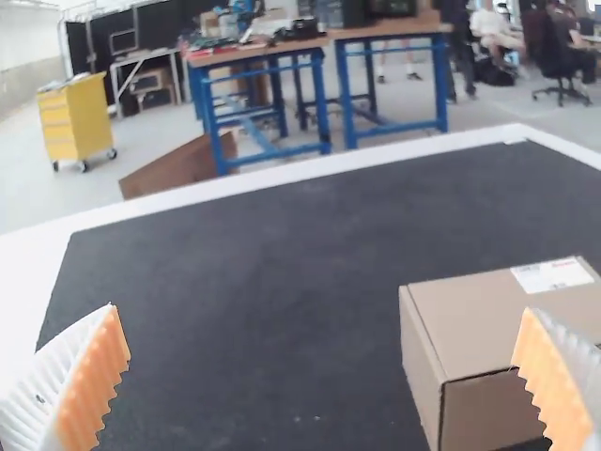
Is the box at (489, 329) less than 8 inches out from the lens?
no
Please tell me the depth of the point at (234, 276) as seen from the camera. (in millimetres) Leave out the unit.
662
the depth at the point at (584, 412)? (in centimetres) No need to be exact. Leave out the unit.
9
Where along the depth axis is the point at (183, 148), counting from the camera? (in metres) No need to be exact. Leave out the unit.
3.07
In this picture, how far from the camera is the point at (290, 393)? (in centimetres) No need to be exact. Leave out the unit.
45
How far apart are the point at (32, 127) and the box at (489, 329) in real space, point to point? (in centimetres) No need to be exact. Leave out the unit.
900
